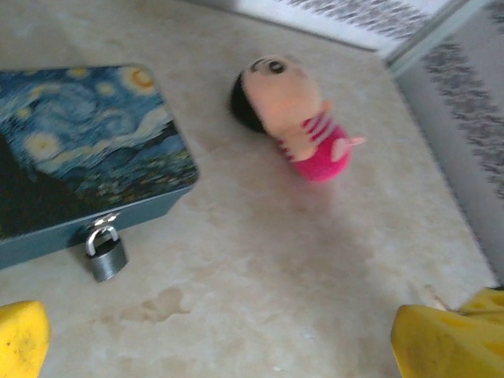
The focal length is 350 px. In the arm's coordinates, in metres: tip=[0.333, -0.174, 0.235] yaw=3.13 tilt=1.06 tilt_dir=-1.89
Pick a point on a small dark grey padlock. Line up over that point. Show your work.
Small dark grey padlock: pixel (107, 256)
Going straight down, the gripper lands at: (81, 365)
Offset right in the image: about 0.000 m
Offset up in the image: about 0.079 m
Image right, in the arm's axes = (cos(yaw), sin(yaw)) = (cos(3.13), sin(3.13)) = (-1.000, 0.012)
Image up, in the arm's axes = (-sin(yaw), cos(yaw)) = (-0.012, -1.000)
Move = offset right * image right + offset up * image up = 0.000 * (-1.000, 0.012) + 0.079 * (-0.012, -1.000) = (-0.001, -0.079) m
Goal = tip + move = (0.333, -0.174) + (-0.001, -0.079) = (0.332, -0.253) m
Length of the move = sqrt((-0.001)^2 + (-0.079)^2) = 0.079 m
Lined up before the move (within 0.02 m)? 0.079 >= 0.02, so no
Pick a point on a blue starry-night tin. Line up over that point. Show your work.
Blue starry-night tin: pixel (49, 157)
Going straight down, the gripper lands at: (81, 365)
Offset right in the image: about -0.059 m
Offset up in the image: about 0.126 m
Image right, in the arm's axes = (cos(yaw), sin(yaw)) = (cos(3.13), sin(3.13)) = (-1.000, 0.012)
Image up, in the arm's axes = (-sin(yaw), cos(yaw)) = (-0.012, -1.000)
Move = offset right * image right + offset up * image up = -0.059 * (-1.000, 0.012) + 0.126 * (-0.012, -1.000) = (0.057, -0.127) m
Goal = tip + move = (0.333, -0.174) + (0.057, -0.127) = (0.390, -0.301) m
Length of the move = sqrt(0.057^2 + (-0.127)^2) = 0.139 m
Lined up before the move (within 0.02 m)? 0.139 >= 0.02, so no
